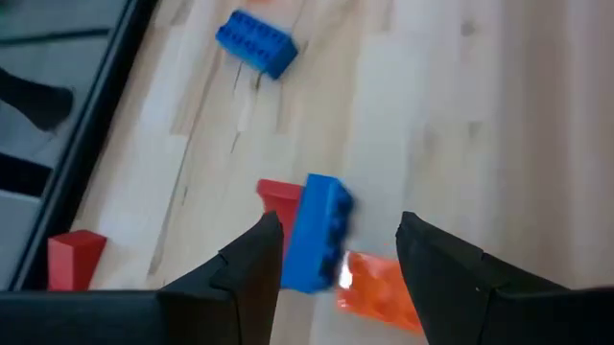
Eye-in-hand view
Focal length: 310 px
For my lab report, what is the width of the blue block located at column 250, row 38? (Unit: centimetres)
3.3 cm
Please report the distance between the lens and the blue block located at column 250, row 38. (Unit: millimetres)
244 mm
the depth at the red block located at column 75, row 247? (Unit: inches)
9.2 in
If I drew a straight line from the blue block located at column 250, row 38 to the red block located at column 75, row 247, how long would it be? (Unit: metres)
0.210 m
